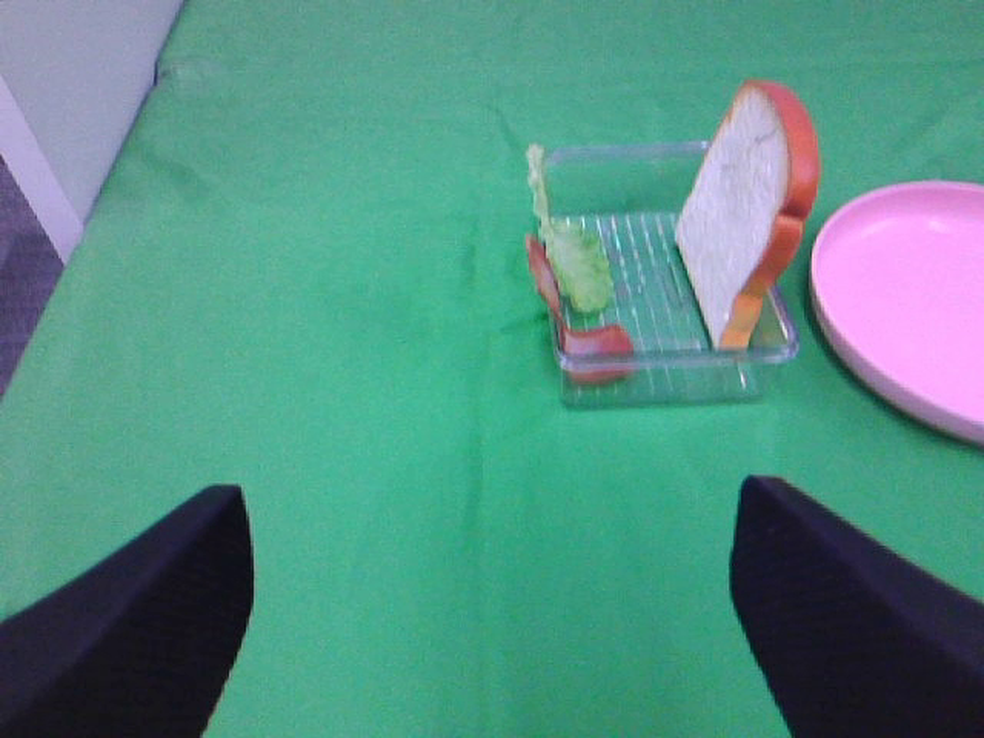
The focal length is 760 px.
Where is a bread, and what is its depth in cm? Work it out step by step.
Position in the image: (746, 208)
Endpoints: (702, 316), (795, 96)
Apparent size = √((795 - 702)² + (316 - 96)²) = 239 px
Real size ≈ 14.0 cm
Distance = focal length × real size / apparent size = 760 × 14.0 / 239 = 44.5 cm
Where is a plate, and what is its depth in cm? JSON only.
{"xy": [897, 268], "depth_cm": 51.1}
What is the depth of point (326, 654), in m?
0.35
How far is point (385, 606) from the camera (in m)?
0.37
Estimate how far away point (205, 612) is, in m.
0.10
